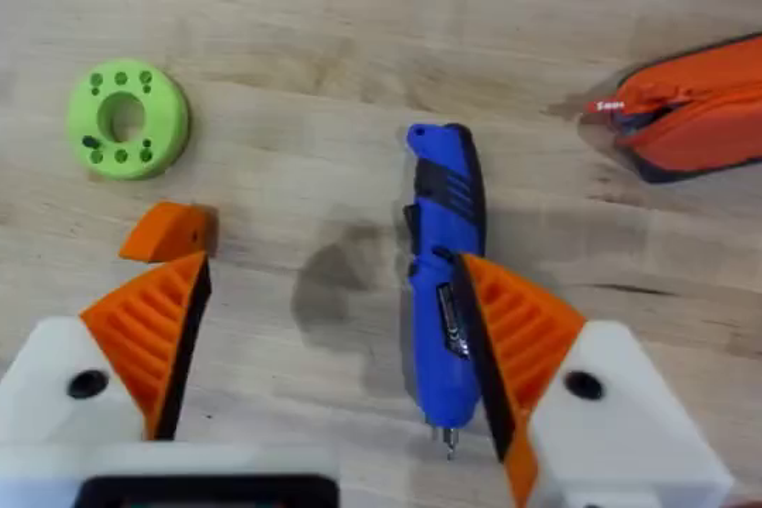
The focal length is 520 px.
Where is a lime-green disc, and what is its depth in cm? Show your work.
Pixel: (123, 79)
Endpoints: (68, 119), (188, 119)
Size in the image = 188 - 68 = 120 px
Physical size ≈ 8.9 cm
Depth = focal length * physical size / size in the image = 520 * 8.9 / 120 = 38.6 cm
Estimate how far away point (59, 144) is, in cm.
40.4
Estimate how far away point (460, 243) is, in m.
0.336
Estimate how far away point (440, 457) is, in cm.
37.6
